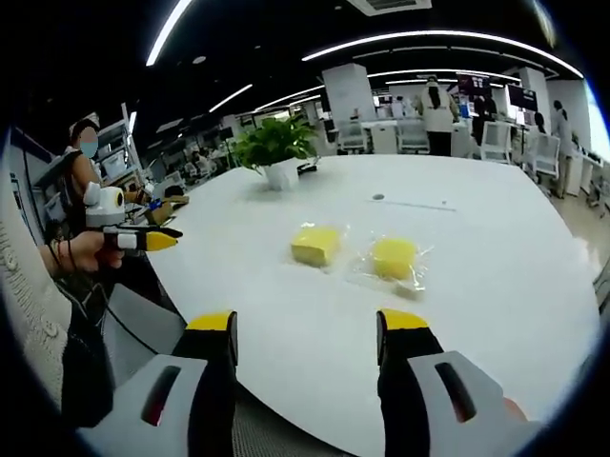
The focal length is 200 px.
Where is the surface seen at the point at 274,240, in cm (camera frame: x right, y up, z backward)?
(-8.7, -4.0, -54.2)

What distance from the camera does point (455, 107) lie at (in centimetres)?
175.8

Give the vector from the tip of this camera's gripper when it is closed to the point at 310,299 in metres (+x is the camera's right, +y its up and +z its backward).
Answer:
(-0.004, -0.074, -0.210)

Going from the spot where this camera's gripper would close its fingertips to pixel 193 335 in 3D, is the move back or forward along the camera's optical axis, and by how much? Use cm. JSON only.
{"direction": "back", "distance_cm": 5.5}

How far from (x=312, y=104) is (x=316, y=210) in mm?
5875

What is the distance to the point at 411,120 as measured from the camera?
8.061 ft

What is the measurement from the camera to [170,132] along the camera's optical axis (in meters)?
4.575

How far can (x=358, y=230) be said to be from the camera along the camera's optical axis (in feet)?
1.589

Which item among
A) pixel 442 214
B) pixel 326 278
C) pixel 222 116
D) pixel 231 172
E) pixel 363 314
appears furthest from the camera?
pixel 222 116

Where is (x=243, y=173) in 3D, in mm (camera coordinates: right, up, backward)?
(-522, 435, -1590)

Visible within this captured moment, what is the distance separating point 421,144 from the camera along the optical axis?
251.0cm

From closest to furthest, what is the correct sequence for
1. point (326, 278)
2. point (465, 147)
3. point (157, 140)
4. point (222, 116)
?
1. point (326, 278)
2. point (465, 147)
3. point (157, 140)
4. point (222, 116)

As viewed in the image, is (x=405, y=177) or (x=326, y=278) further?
(x=405, y=177)

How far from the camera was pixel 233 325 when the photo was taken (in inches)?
3.59

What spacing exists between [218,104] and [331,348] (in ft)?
21.618

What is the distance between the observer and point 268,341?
10.88 inches

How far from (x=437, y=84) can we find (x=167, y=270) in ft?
10.489

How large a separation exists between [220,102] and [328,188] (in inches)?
236.90

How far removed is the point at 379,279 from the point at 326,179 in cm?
64.3

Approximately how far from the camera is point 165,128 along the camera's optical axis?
173.00 inches

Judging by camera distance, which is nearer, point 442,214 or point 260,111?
point 442,214

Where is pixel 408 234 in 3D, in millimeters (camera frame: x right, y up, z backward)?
(234, -21, -419)

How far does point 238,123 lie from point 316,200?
6214 mm

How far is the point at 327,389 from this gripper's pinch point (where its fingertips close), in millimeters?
165

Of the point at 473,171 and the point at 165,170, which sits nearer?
the point at 473,171

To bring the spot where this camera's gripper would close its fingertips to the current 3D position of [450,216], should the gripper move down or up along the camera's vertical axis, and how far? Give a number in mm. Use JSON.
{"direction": "up", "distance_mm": 79}

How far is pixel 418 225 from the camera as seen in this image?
1.436ft
